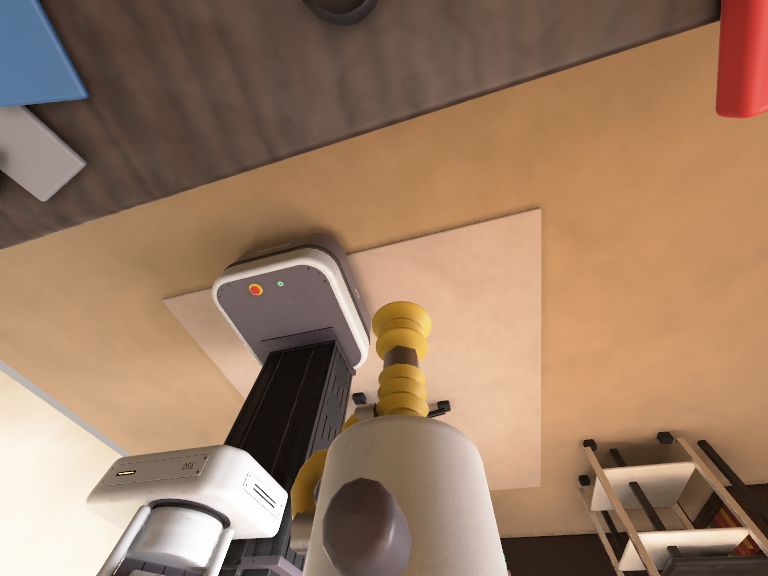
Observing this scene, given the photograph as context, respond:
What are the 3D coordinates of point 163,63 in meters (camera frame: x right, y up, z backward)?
(-0.211, 0.215, -0.281)

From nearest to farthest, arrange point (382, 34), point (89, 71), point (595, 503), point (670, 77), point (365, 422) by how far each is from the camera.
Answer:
point (365, 422), point (382, 34), point (89, 71), point (670, 77), point (595, 503)

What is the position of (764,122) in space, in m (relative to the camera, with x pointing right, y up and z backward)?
(1.190, 0.518, -0.920)

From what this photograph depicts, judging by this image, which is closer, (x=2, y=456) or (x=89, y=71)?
(x=89, y=71)

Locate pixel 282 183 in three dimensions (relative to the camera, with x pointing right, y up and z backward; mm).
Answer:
(-375, 386, -1086)

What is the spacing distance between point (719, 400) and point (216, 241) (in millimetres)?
2713

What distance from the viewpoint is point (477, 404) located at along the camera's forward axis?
1.71 m

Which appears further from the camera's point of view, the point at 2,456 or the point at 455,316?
the point at 2,456

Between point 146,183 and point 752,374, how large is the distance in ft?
8.29

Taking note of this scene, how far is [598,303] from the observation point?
1.31 m

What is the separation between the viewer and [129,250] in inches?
49.96

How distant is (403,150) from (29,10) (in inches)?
34.29

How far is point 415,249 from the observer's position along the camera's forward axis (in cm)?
118.9

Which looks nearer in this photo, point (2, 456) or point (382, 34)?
point (382, 34)

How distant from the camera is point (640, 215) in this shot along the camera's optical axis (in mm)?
1094

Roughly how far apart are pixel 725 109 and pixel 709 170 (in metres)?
1.11

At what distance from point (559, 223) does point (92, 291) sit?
2.09 m

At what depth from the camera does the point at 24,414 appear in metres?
1.81

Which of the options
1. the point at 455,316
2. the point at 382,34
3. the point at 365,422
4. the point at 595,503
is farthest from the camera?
the point at 595,503

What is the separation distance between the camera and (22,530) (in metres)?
1.71

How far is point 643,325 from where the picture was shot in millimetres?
1370

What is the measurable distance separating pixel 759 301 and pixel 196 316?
2545mm

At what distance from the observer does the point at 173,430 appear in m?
2.03
